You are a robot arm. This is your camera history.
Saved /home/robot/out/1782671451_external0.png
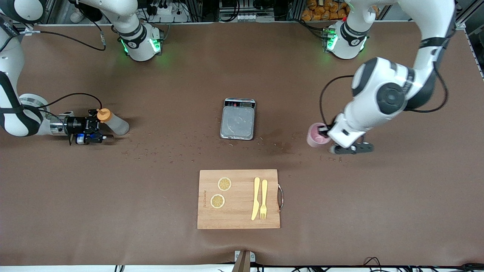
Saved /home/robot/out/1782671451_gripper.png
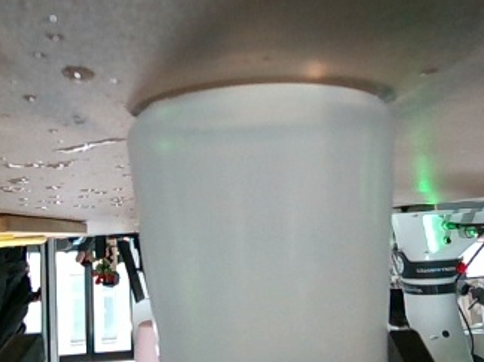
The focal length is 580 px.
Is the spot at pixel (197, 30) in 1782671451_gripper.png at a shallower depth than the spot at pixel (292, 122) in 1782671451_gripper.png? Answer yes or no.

yes

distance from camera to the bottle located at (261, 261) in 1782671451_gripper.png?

The estimated depth of the bottle located at (261, 261) in 1782671451_gripper.png from the camera is 123 millimeters.

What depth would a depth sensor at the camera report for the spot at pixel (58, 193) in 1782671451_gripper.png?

From where the picture was taken, the spot at pixel (58, 193) in 1782671451_gripper.png is about 354 millimeters away.

